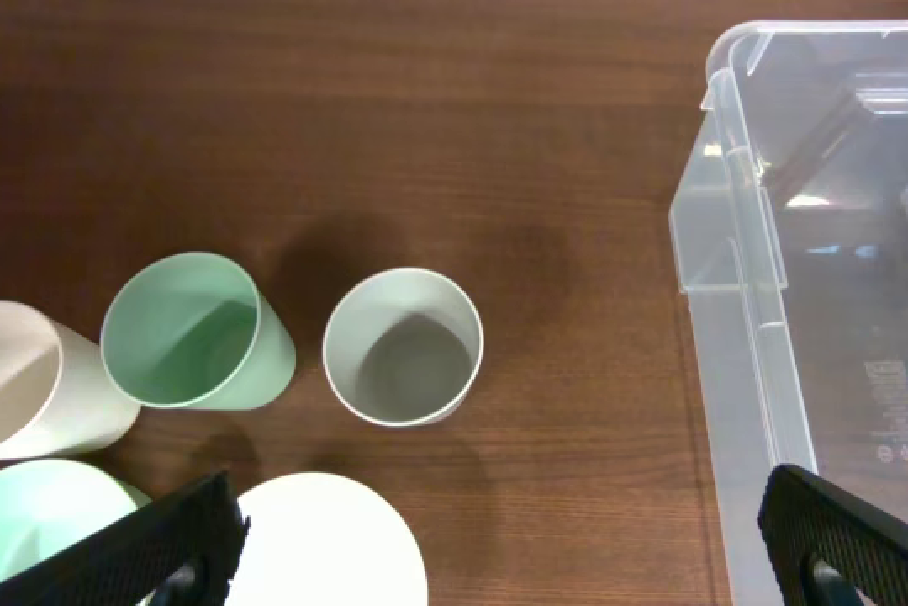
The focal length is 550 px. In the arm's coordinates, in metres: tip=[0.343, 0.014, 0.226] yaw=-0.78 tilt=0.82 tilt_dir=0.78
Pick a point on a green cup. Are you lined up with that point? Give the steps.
Green cup: pixel (197, 344)
Going straight down, the gripper lands at: (502, 507)
Error right in the image ≈ -0.184 m
Error up in the image ≈ 0.089 m
Image right, in the arm's axes = (cos(yaw), sin(yaw)) = (cos(-0.78), sin(-0.78)) = (0.711, -0.703)
Image up, in the arm's axes = (-sin(yaw), cos(yaw)) = (0.703, 0.711)
Move = error right × image right + error up × image up = -0.184 × (0.711, -0.703) + 0.089 × (0.703, 0.711) = (-0.068, 0.193) m
Target = tip + move = (0.343, 0.014) + (-0.068, 0.193) = (0.275, 0.207) m
Length of the move = √((-0.068)² + 0.193²) = 0.205 m
Lined up (within 0.02 m)? 0.205 ≥ 0.02, so no
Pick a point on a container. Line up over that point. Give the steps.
Container: pixel (860, 204)
Going straight down, the gripper lands at: (502, 507)
Error right in the image ≈ 0.251 m
Error up in the image ≈ 0.202 m
Image right, in the arm's axes = (cos(yaw), sin(yaw)) = (cos(-0.78), sin(-0.78)) = (0.711, -0.703)
Image up, in the arm's axes = (-sin(yaw), cos(yaw)) = (0.703, 0.711)
Move = error right × image right + error up × image up = 0.251 × (0.711, -0.703) + 0.202 × (0.703, 0.711) = (0.320, -0.033) m
Target = tip + move = (0.343, 0.014) + (0.320, -0.033) = (0.663, -0.019) m
Length of the move = √(0.320² + (-0.033)²) = 0.322 m
Lined up to begin with (within 0.02 m)? 0.322 ≥ 0.02, so no
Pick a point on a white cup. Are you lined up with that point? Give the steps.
White cup: pixel (402, 339)
Going straight down, the gripper lands at: (502, 507)
Error right in the image ≈ -0.065 m
Error up in the image ≈ 0.099 m
Image right, in the arm's axes = (cos(yaw), sin(yaw)) = (cos(-0.78), sin(-0.78)) = (0.711, -0.703)
Image up, in the arm's axes = (-sin(yaw), cos(yaw)) = (0.703, 0.711)
Move = error right × image right + error up × image up = -0.065 × (0.711, -0.703) + 0.099 × (0.703, 0.711) = (0.023, 0.116) m
Target = tip + move = (0.343, 0.014) + (0.023, 0.116) = (0.366, 0.130) m
Length of the move = √(0.023² + 0.116²) = 0.118 m
Lined up (within 0.02 m)? 0.118 ≥ 0.02, so no
